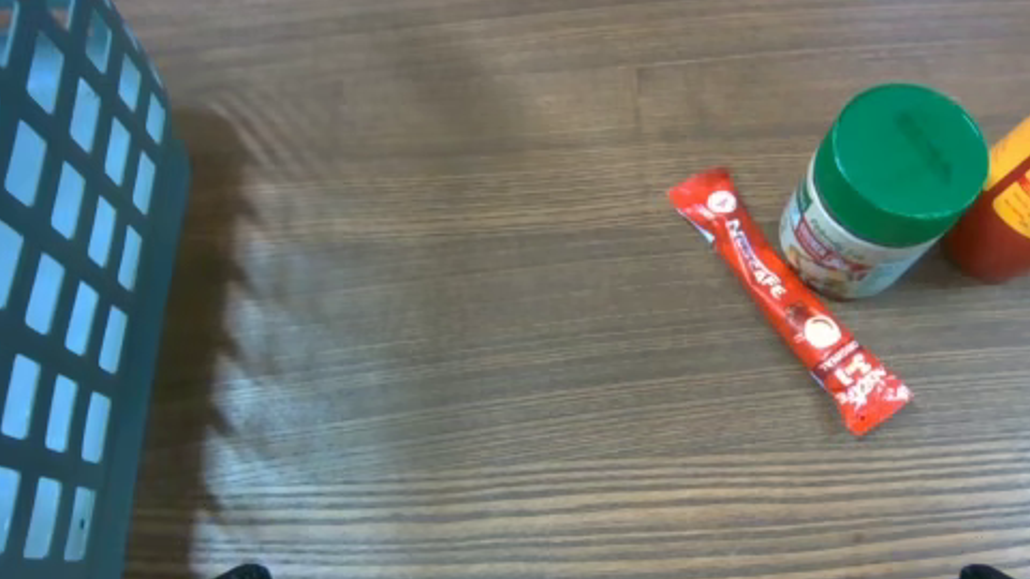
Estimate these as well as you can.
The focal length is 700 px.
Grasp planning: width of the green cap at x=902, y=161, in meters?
about 0.063 meters
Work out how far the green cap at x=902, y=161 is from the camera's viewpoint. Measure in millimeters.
about 281 millimeters
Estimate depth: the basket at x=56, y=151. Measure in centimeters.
about 24.1 centimeters
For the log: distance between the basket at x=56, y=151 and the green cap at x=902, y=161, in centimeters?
about 31.4 centimeters
